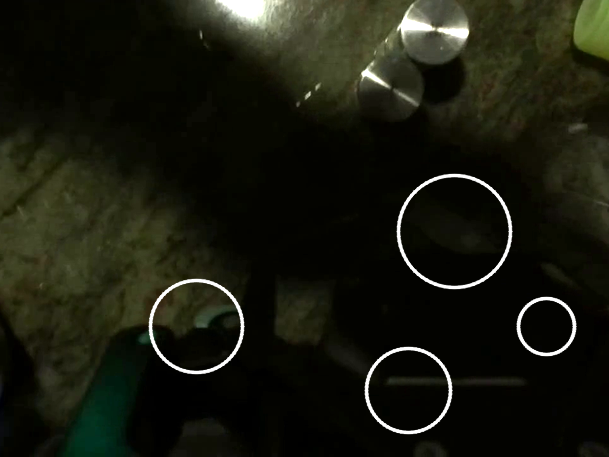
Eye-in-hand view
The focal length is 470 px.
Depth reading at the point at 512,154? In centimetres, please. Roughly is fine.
40 cm.
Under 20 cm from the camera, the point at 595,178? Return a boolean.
False
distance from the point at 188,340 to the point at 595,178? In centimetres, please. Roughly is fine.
41 cm.
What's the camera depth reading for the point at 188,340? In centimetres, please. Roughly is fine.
12 cm.
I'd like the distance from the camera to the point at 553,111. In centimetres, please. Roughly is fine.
39 cm.
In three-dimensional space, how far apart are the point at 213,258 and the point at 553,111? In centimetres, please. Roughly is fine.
33 cm.
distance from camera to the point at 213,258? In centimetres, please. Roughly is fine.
44 cm.
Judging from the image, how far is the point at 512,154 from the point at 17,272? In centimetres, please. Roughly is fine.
47 cm.
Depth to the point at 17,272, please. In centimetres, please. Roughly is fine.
45 cm.
